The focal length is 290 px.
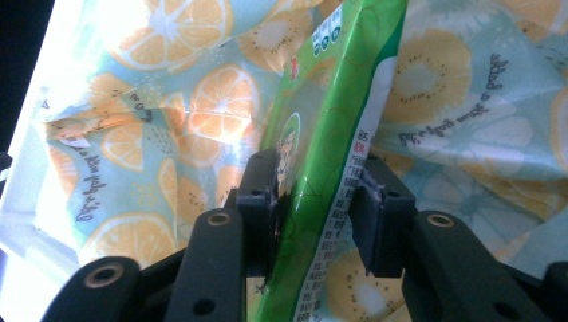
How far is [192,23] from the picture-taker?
10.8cm

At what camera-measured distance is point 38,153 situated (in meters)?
0.377

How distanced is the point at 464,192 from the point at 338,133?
2.24 inches

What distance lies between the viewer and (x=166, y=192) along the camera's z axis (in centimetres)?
14.7

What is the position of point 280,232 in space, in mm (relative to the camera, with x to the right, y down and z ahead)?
(-1, 20, 82)

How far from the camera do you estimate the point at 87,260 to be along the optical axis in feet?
0.373

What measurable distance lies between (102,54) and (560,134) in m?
0.161

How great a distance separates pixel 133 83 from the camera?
127mm

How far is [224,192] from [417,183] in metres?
0.096

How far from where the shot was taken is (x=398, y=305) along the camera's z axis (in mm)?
94

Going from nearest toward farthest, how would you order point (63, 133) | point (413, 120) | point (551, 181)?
1. point (551, 181)
2. point (413, 120)
3. point (63, 133)

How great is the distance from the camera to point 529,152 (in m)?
0.090

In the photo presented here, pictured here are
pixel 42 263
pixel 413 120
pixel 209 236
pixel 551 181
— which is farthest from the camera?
pixel 42 263

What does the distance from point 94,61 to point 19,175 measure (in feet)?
1.205

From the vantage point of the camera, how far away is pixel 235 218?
73 mm

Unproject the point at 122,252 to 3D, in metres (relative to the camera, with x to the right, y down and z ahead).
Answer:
(-0.064, 0.037, 0.115)

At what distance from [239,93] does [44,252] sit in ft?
1.018

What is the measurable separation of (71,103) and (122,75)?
0.032m

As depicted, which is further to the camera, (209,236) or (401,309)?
(401,309)

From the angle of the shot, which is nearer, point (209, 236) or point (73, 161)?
point (209, 236)

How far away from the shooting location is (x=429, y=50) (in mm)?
114

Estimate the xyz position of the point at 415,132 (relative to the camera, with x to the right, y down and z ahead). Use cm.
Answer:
(5.0, -1.1, 11.1)

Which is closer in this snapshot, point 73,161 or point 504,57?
point 504,57
